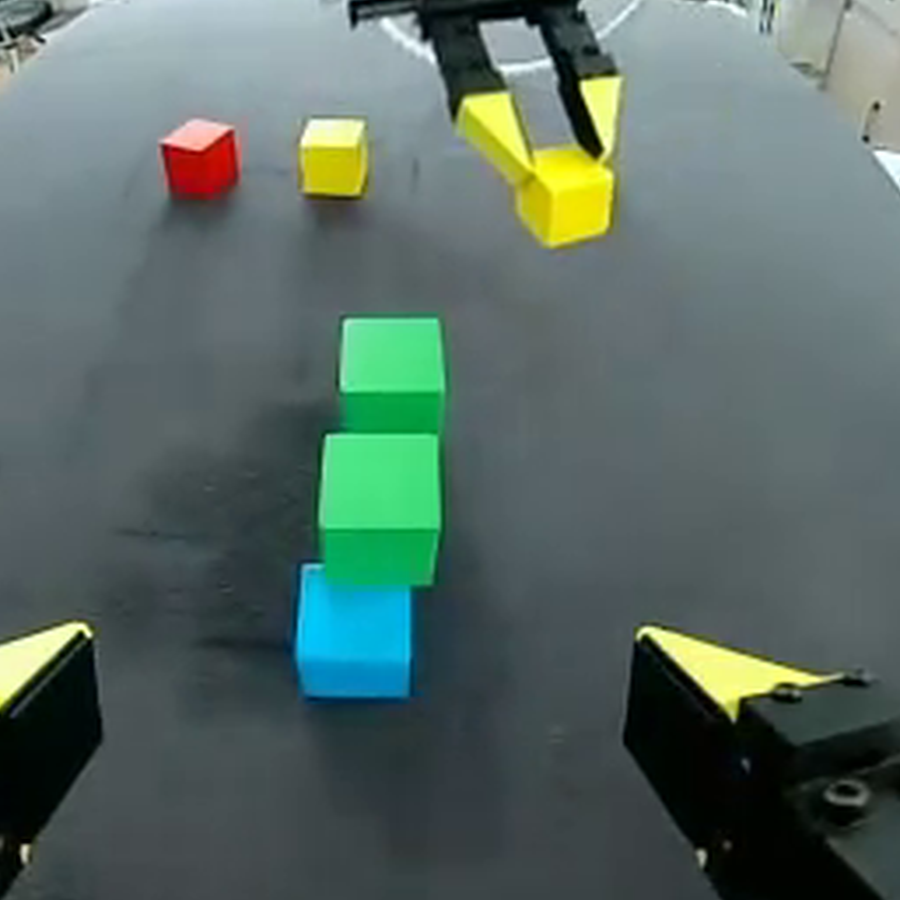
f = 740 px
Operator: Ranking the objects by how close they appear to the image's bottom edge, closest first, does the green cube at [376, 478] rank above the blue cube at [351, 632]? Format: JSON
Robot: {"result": "no"}
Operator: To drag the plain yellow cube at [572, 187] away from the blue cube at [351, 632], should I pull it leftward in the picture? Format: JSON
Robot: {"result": "no"}
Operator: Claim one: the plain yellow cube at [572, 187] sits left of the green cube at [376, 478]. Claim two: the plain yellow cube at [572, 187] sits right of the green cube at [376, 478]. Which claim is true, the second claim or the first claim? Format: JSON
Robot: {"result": "the second claim"}
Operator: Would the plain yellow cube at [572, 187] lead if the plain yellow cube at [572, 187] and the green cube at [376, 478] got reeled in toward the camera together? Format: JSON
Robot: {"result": "no"}
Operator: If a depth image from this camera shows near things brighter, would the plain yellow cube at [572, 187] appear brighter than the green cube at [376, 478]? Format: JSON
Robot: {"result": "no"}
